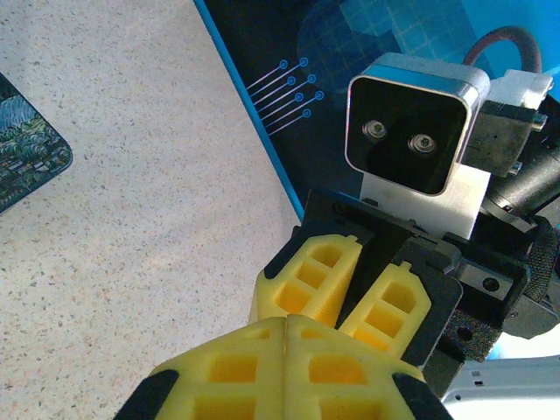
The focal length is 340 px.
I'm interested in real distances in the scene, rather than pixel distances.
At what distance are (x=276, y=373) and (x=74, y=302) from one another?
256 mm

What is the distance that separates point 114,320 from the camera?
28.1 centimetres

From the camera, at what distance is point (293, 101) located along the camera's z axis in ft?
2.31

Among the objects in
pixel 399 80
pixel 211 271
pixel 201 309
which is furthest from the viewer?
pixel 211 271

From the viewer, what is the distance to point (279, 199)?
64.2 cm

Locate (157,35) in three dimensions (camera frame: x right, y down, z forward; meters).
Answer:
(-0.183, -0.262, 0.508)

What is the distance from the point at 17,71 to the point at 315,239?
31.9 cm

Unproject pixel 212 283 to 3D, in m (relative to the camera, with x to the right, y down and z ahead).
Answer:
(-0.079, 0.087, 0.398)

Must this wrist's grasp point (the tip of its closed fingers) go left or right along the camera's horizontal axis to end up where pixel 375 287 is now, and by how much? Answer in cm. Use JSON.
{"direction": "right", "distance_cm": 3.2}

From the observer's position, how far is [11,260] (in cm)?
23.6

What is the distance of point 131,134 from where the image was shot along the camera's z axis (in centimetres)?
38.2

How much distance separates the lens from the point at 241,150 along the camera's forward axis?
592 mm

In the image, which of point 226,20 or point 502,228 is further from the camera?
point 226,20

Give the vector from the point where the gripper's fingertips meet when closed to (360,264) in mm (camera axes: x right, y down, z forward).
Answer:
(33, -10, 54)

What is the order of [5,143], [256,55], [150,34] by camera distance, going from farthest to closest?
1. [256,55]
2. [150,34]
3. [5,143]

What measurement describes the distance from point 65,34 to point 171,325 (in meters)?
0.32

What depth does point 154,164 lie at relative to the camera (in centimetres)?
39.4

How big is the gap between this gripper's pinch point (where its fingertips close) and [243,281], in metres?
0.37

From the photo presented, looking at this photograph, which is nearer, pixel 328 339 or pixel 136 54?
pixel 328 339

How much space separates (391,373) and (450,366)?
102 millimetres

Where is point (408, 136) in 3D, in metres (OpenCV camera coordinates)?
(0.045, -0.026, 0.120)

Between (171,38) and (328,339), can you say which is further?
(171,38)

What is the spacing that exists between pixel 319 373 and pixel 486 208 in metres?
0.16

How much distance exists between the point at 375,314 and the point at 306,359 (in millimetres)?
52

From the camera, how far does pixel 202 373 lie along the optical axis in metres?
0.06

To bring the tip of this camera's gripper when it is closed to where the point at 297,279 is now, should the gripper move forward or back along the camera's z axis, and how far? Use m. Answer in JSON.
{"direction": "forward", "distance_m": 0.029}

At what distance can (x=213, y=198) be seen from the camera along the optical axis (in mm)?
466
